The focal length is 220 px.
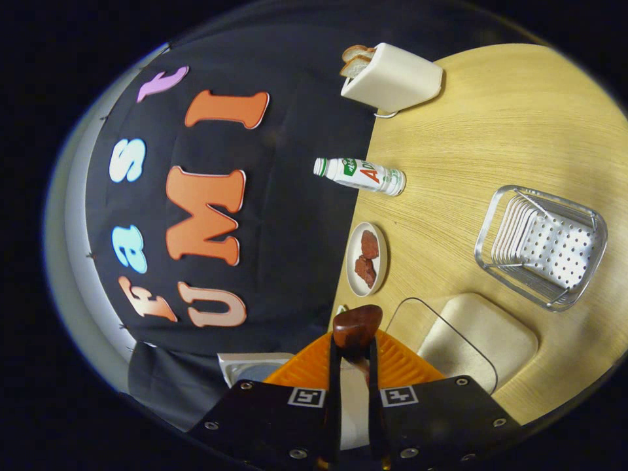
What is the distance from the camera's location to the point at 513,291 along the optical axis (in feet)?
0.48

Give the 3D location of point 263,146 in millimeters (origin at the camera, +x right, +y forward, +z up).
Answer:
(-183, 642, 339)

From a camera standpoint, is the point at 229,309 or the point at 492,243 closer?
the point at 492,243

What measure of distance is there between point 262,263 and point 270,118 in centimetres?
62.0

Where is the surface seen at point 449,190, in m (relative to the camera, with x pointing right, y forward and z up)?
(0.214, 0.277, 0.085)

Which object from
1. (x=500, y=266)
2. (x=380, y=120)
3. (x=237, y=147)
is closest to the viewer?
(x=500, y=266)

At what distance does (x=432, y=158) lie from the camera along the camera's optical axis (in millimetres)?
319

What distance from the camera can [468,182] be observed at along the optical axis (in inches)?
9.28

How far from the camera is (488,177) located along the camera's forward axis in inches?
7.72

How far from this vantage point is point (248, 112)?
0.58m

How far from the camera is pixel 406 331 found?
1.125 feet

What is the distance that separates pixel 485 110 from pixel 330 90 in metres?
0.58

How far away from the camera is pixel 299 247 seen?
818 mm

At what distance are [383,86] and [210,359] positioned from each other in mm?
1483

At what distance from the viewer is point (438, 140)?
11.66 inches

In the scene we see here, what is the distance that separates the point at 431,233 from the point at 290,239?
562mm

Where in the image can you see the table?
(519, 131)

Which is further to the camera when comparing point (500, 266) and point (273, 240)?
point (273, 240)

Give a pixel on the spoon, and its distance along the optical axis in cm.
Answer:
[356, 327], 10.7 cm
